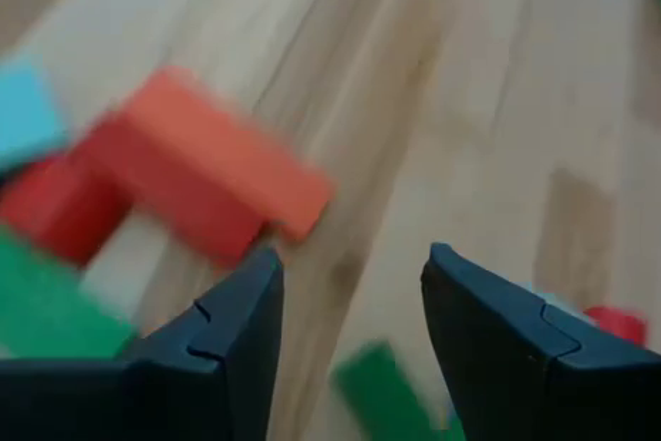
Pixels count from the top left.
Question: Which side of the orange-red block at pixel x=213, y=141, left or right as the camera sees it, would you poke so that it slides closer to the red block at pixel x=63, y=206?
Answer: Right

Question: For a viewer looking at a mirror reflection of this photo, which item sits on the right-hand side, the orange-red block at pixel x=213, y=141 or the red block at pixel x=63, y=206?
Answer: The red block

